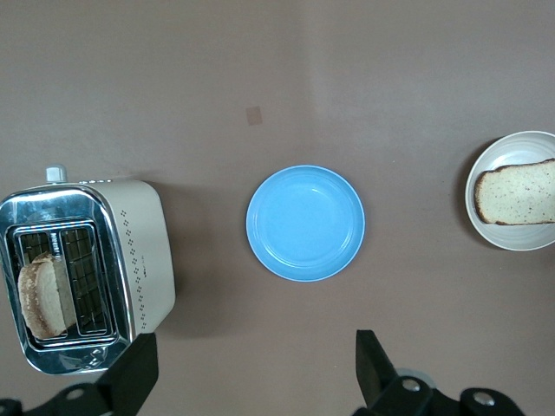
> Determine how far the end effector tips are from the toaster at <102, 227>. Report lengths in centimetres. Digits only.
32.7
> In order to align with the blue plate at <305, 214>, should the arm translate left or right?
right
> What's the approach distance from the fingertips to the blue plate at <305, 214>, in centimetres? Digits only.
41.8
